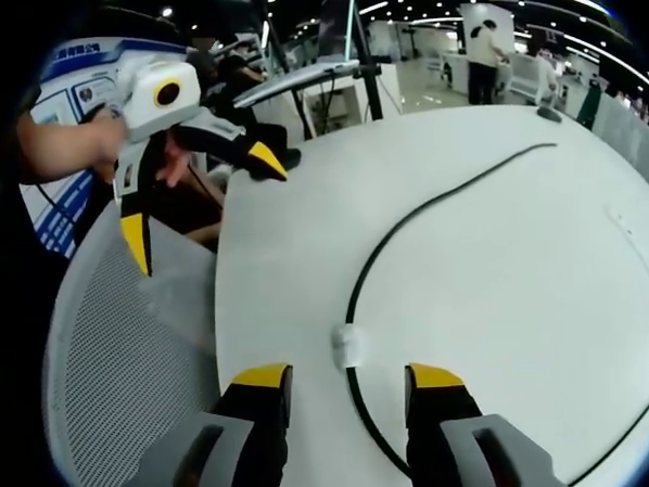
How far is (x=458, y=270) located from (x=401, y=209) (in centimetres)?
9.9

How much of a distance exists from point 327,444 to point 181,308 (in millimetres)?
211

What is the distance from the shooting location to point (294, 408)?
141mm

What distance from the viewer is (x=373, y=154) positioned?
351 millimetres

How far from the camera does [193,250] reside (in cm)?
28.6

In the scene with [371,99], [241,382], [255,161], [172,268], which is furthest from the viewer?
[371,99]

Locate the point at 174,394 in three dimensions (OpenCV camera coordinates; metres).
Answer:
(-0.156, 0.148, 0.157)

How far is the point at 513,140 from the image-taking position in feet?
1.005

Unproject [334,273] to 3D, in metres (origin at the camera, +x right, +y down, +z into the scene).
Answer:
(0.010, 0.029, 0.216)

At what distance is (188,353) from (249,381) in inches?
6.91

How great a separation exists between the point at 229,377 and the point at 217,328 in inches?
2.24

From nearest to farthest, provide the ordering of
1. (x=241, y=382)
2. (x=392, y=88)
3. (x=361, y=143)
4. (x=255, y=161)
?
1. (x=241, y=382)
2. (x=255, y=161)
3. (x=361, y=143)
4. (x=392, y=88)

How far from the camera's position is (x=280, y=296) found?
0.215 meters

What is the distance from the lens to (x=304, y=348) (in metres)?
0.174

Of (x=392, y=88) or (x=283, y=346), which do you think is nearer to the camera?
(x=283, y=346)

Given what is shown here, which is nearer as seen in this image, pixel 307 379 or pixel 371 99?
pixel 307 379

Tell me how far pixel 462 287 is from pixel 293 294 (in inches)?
6.08

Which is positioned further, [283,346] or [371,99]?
[371,99]

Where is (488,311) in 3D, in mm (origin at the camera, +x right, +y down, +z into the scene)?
(134, 55, 147)

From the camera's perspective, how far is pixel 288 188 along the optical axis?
1.125ft

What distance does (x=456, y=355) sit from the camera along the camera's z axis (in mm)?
135

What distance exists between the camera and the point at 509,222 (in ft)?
0.640

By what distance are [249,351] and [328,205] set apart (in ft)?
0.634
